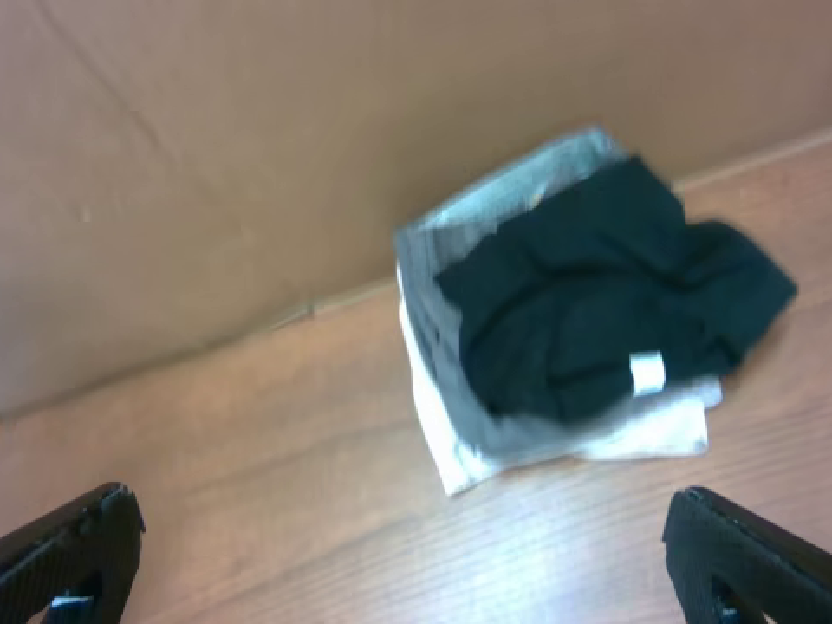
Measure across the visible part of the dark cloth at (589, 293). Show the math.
Real size ≈ 25.4 cm
Endpoints: (462, 333), (751, 243)
Apparent size = √((751 - 462)² + (333 - 243)²) = 303 px
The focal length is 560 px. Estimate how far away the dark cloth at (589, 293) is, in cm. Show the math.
Distance from the camera = focal length × real size / apparent size = 560 × 25.4 / 303 = 46.9 cm
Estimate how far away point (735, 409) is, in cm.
50.8
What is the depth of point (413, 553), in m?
0.525
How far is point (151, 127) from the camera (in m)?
0.445
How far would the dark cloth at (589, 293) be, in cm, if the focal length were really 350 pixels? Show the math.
Distance from the camera = focal length × real size / apparent size = 350 × 25.4 / 303 = 29.3 cm
